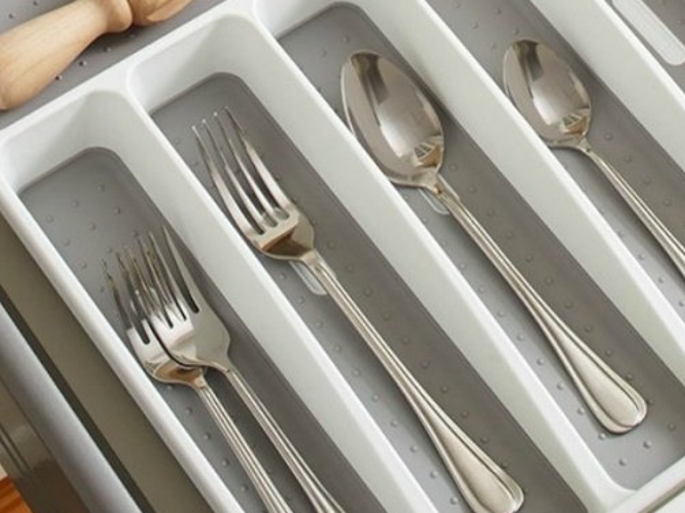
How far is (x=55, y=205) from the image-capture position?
862 millimetres

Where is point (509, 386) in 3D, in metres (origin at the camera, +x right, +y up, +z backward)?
(0.07, -0.06, -0.80)

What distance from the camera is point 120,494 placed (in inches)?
28.4

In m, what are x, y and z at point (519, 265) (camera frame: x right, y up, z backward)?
(0.08, 0.00, -0.85)

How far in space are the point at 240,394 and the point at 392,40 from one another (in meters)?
0.21

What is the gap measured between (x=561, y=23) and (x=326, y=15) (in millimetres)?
120

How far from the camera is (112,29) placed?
0.88 metres

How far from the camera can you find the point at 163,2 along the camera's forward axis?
869 millimetres

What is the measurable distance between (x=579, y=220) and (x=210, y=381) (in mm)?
184

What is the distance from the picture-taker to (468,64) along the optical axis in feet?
2.79

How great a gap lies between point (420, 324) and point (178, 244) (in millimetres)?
121

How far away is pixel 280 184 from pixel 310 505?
6.4 inches

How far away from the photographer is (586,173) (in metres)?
0.87

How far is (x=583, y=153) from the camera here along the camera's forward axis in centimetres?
88

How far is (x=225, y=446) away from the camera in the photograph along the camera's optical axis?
0.80 metres

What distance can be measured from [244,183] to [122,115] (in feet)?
0.22

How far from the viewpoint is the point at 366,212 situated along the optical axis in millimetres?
843

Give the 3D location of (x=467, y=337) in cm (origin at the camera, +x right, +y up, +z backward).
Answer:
(6, -4, -81)
